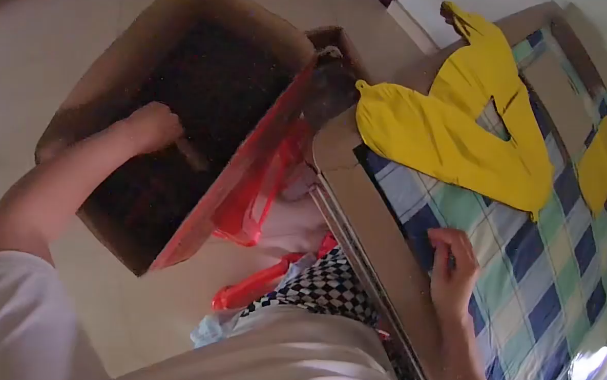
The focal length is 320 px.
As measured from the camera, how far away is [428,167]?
0.405 m

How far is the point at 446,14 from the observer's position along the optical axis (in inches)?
19.38

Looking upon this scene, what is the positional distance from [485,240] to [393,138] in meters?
0.205

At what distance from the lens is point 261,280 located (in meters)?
0.988

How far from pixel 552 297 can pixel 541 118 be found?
0.324 metres

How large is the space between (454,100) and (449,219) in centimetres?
17.6

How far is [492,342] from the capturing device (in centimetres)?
39.8

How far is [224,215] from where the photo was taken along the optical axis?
0.628 m

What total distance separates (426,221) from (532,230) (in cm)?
22.5

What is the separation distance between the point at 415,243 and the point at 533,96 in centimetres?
38.5

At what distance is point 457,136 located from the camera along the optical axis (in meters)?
0.417

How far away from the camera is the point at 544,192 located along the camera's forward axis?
0.433 m

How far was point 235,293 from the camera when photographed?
964 mm

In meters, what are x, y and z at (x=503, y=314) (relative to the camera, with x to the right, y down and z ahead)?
(0.334, 0.191, 0.407)

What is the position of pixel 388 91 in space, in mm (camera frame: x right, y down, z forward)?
(117, -133, 405)

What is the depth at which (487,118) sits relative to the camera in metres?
0.433

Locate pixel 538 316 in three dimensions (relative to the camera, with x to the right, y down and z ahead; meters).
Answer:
(0.435, 0.214, 0.417)

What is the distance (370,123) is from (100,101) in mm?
363
